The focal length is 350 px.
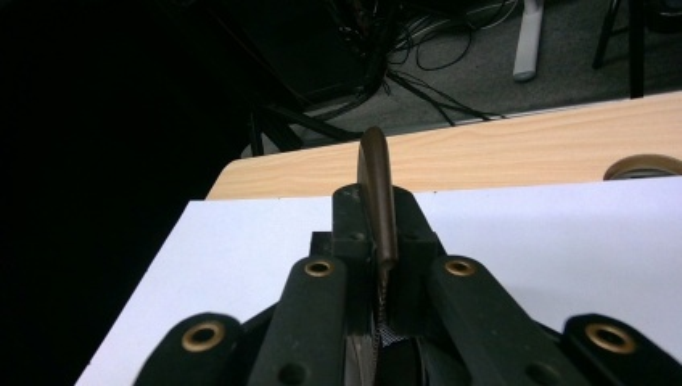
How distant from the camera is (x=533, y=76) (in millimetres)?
1179

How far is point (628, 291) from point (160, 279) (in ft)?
1.606

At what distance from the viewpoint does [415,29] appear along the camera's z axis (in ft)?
5.825

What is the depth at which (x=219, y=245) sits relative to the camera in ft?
1.441

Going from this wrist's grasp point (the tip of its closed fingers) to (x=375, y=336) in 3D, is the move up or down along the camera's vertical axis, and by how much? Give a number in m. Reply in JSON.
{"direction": "down", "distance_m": 0.027}

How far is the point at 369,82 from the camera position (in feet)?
5.223

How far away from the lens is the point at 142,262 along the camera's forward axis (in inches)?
46.28

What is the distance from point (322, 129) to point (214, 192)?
982 mm

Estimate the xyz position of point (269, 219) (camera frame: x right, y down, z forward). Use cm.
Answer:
(-8.4, 3.3, 41.7)

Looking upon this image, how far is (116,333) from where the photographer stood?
0.443m

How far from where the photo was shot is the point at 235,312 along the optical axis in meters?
0.356

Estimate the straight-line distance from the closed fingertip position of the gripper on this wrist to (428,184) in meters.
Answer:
0.249

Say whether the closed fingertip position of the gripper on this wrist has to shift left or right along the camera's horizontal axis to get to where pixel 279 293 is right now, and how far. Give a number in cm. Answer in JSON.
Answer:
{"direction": "left", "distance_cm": 6.9}

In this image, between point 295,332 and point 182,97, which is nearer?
point 295,332

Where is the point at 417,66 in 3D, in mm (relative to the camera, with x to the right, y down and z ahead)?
(348, -567, 1576)

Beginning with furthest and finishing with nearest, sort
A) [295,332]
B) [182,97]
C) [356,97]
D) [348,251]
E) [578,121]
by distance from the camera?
[356,97] > [182,97] > [578,121] > [348,251] > [295,332]

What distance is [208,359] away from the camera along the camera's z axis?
0.050 metres

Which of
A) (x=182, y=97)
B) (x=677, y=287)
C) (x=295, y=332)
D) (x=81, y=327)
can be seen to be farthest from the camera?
(x=182, y=97)

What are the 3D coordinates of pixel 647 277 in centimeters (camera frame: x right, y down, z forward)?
(17.5, 4.9, 19.8)

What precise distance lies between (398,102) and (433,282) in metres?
1.513

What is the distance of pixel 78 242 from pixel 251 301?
0.953 metres

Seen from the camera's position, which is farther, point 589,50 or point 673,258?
point 589,50

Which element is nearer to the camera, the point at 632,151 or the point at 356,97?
the point at 632,151

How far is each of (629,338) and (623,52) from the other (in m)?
1.376

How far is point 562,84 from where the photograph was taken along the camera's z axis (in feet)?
3.640

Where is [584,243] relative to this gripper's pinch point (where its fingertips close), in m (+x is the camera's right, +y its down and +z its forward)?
(0.149, 0.027, 0.112)

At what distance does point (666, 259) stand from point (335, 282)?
0.231 m
